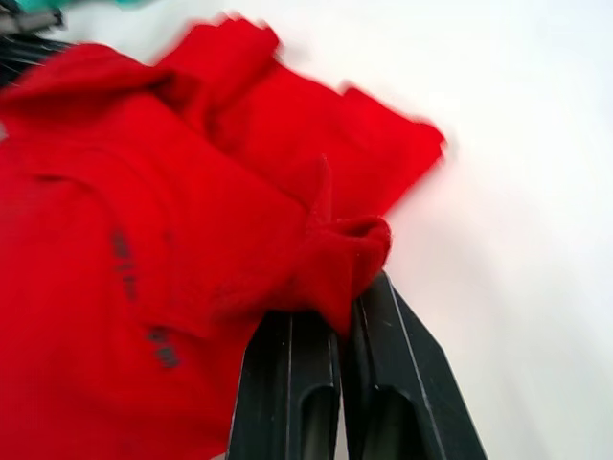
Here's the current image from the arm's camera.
<question>How far does the spot at pixel (68, 232) lie from the point of view of this shot (m)? Format: JSON</question>
<answer>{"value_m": 0.164}</answer>
<question>How much is the distance from the spot at pixel (384, 226) to the spot at pixel (282, 289) (m)? Format: JSON</question>
<answer>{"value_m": 0.025}</answer>
<question>What is the distance between the camera and the spot at pixel (465, 311) (m)? Format: JSON</question>
<answer>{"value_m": 0.121}</answer>
<question>The spot at pixel (68, 232) to the spot at pixel (465, 311), how far (m)? Format: JSON</question>
<answer>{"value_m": 0.164}</answer>
